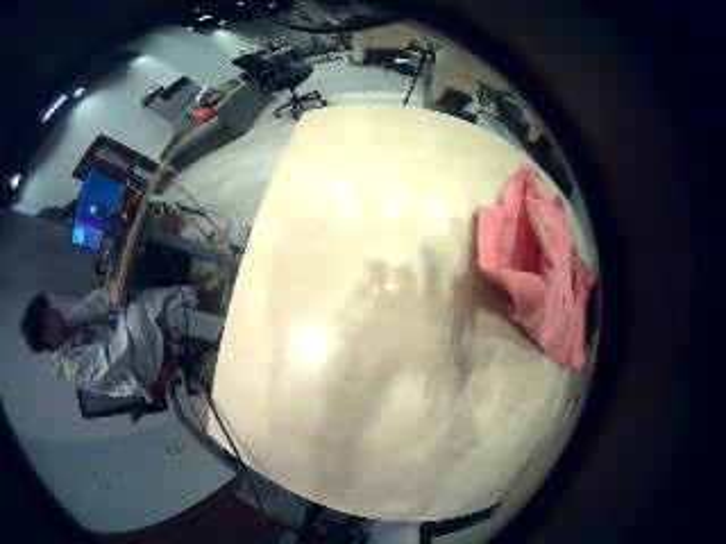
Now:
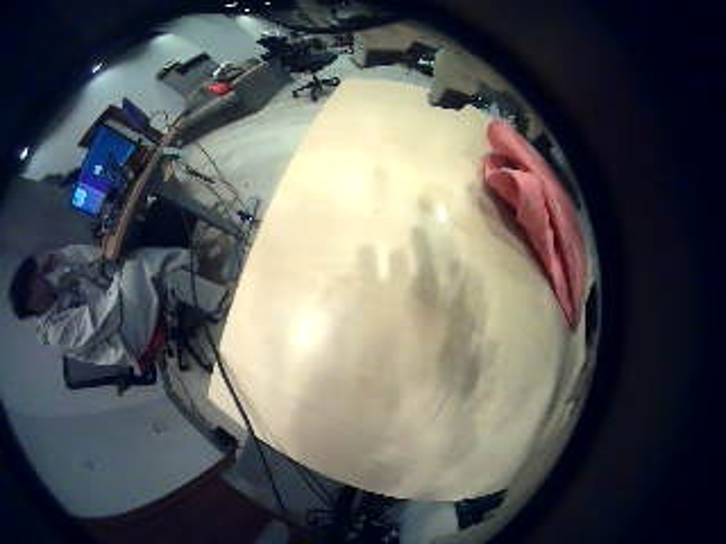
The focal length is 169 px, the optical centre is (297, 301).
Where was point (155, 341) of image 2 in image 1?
[163, 374]
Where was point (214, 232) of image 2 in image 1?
[209, 265]
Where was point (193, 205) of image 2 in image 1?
[186, 242]
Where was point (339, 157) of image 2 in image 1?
[286, 235]
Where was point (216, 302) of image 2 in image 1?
[217, 332]
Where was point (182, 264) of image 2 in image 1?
[182, 301]
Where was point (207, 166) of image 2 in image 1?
[199, 197]
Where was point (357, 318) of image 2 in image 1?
[300, 389]
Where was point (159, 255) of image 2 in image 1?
[160, 295]
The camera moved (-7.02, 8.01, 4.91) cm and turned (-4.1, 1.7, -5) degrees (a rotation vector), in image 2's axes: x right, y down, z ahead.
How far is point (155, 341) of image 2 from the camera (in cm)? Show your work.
Match in image 1: (163, 374)
Lens distortion: too large to triangulate
Estimated depth ≈ 77.4 cm
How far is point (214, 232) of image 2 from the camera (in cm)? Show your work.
Match in image 1: (209, 265)
Lens distortion: too large to triangulate
Estimated depth ≈ 115.6 cm
